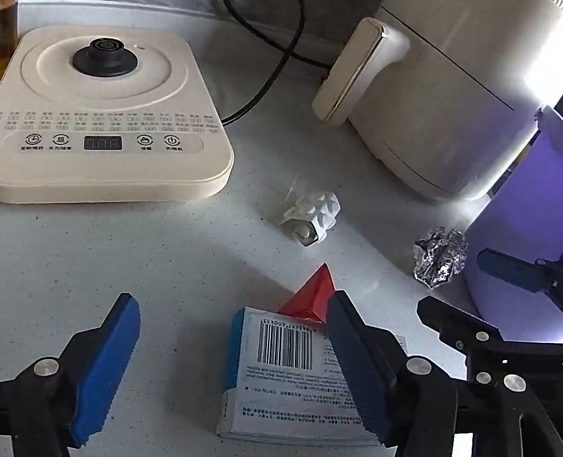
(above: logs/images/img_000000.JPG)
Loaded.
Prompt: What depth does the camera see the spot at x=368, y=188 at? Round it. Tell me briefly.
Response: It's roughly 32 centimeters from the lens.

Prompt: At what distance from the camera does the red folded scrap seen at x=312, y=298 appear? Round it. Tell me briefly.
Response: Depth: 18 centimeters.

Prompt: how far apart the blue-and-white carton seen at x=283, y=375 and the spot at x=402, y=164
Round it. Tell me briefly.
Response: I get 25 centimeters.

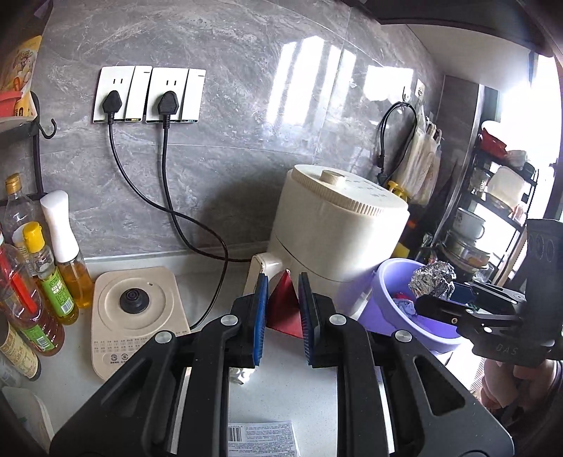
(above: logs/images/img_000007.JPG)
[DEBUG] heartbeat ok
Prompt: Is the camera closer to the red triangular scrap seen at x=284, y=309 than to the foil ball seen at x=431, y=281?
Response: Yes.

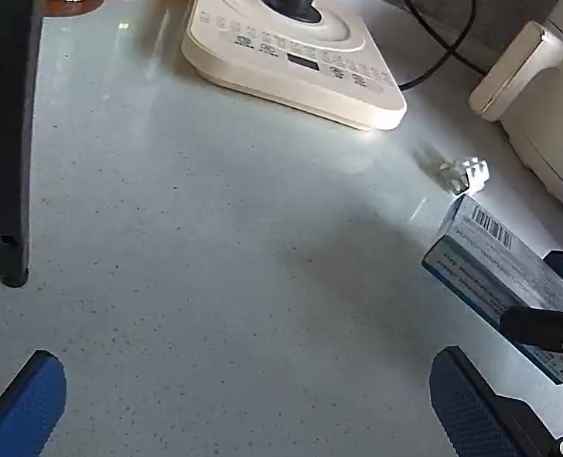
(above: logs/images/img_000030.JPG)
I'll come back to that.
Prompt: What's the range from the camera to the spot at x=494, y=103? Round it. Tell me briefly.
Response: I'd say 41 centimeters.

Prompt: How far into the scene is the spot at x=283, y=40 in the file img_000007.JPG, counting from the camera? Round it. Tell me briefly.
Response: It's roughly 29 centimeters from the lens.

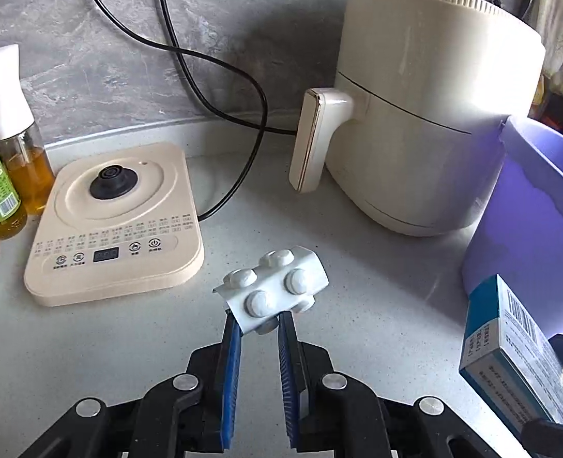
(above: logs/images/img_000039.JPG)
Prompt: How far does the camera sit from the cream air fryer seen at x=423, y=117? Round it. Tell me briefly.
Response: Maybe 24 centimeters.

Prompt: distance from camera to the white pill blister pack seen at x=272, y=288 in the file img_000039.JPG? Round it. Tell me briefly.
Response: Estimated at 12 centimeters.

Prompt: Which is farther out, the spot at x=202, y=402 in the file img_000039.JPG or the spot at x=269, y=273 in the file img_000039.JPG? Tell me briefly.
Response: The farther one is the spot at x=269, y=273 in the file img_000039.JPG.

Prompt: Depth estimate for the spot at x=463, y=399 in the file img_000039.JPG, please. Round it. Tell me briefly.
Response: Maybe 20 centimeters.

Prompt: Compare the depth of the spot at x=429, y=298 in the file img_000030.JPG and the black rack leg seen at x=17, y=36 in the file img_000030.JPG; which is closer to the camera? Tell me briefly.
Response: The closer one is the black rack leg seen at x=17, y=36 in the file img_000030.JPG.

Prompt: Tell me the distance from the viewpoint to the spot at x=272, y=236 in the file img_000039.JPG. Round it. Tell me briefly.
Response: It's roughly 32 centimeters from the lens.

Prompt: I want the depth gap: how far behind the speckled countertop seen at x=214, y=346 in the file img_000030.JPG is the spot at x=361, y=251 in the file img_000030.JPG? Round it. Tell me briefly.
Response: The spot at x=361, y=251 in the file img_000030.JPG is 7 centimeters farther back.

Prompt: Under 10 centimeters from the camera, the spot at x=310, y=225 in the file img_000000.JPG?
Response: No.

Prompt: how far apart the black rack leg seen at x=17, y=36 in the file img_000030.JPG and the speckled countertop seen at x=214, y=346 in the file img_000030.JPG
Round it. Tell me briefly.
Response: About 13 centimeters apart.

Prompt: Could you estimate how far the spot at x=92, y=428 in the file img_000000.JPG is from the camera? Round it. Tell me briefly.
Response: Approximately 6 centimeters.

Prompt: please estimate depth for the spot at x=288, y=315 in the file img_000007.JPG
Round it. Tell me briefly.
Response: 11 centimeters.

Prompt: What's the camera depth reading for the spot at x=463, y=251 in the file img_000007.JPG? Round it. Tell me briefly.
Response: It's roughly 56 centimeters from the lens.

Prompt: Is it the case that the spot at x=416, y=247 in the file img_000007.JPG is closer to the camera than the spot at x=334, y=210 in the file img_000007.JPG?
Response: No.

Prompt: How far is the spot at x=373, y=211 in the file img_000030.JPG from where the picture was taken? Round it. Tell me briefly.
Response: About 29 centimeters from the camera.

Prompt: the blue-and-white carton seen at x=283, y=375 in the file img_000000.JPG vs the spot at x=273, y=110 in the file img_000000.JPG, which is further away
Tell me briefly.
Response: Probably the spot at x=273, y=110 in the file img_000000.JPG.

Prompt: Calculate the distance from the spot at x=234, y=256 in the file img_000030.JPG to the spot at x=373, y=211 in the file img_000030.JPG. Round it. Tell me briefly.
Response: Around 10 centimeters, point to point.

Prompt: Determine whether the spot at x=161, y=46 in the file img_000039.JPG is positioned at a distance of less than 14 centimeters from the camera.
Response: No.

